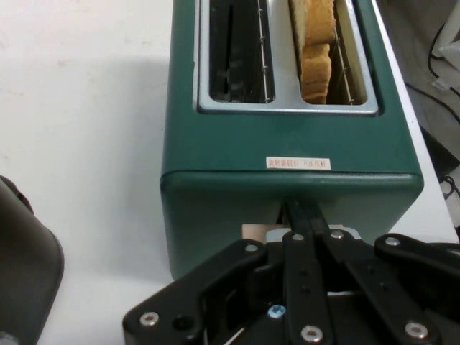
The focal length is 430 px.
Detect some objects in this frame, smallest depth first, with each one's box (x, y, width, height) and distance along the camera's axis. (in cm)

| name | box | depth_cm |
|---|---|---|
| green toaster | [160, 0, 263, 277] | 20.8 |
| bread slice | [290, 0, 46, 104] | 21.2 |

